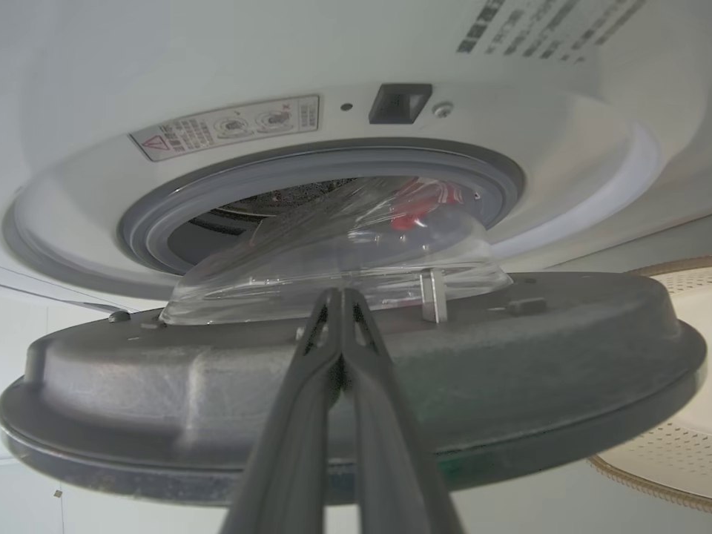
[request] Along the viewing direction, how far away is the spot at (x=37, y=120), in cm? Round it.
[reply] approximately 12 centimetres
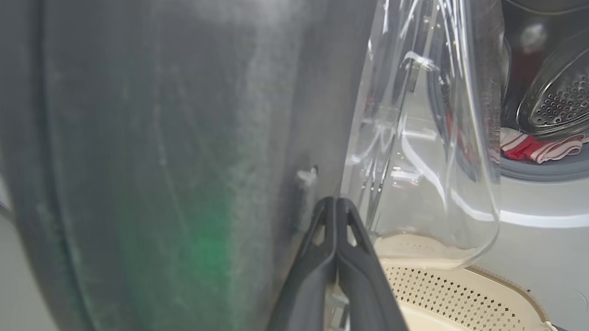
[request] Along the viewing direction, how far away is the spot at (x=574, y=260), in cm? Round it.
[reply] approximately 43 centimetres
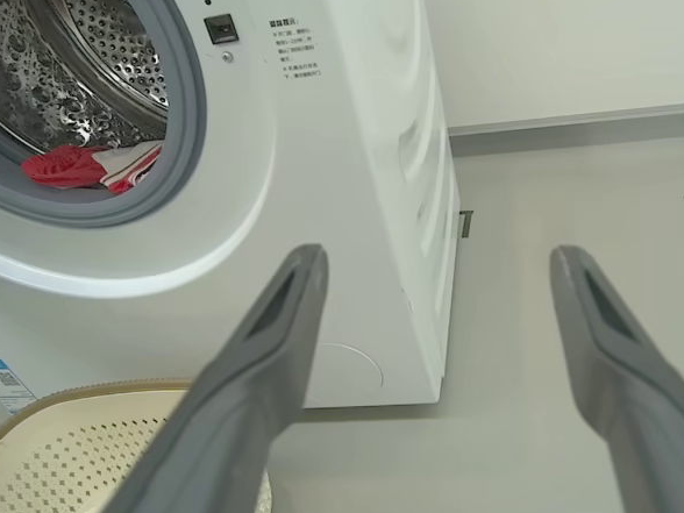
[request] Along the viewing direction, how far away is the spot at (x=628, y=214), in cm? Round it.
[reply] approximately 86 centimetres
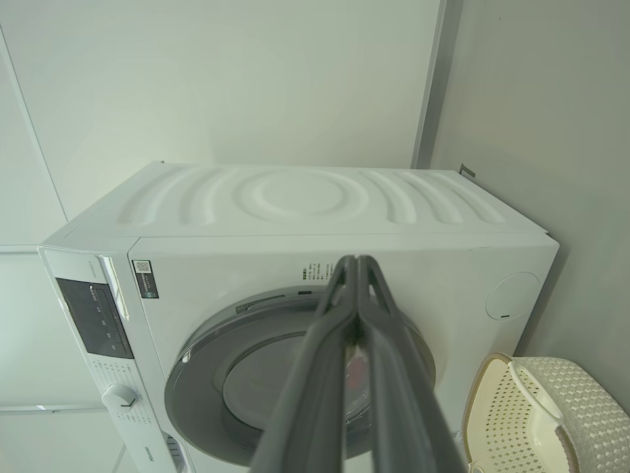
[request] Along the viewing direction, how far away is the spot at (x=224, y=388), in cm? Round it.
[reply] approximately 56 centimetres
